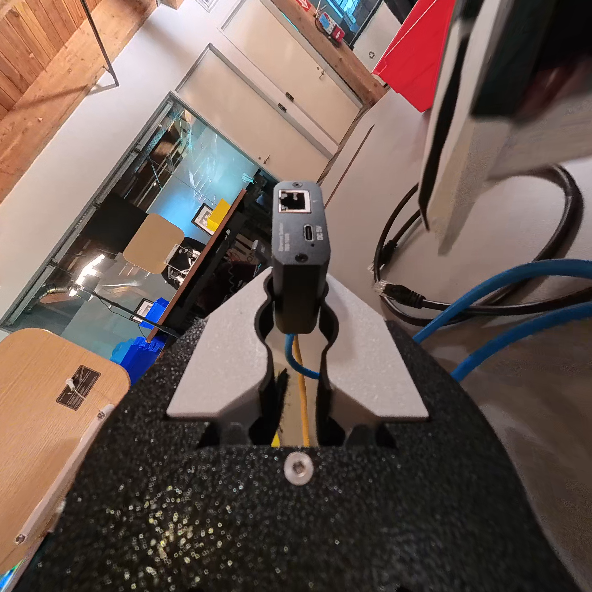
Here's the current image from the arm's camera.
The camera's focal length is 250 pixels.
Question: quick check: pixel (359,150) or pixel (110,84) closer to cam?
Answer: Pixel (359,150).

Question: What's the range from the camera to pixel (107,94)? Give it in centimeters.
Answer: 319 centimetres.

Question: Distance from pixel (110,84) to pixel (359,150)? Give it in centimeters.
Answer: 432 centimetres.

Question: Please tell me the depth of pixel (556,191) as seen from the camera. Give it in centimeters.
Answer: 16 centimetres.

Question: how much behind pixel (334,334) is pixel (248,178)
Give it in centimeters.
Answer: 392 centimetres.

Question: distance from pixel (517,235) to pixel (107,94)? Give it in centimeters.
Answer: 471 centimetres.

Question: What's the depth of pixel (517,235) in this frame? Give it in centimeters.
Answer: 17 centimetres.

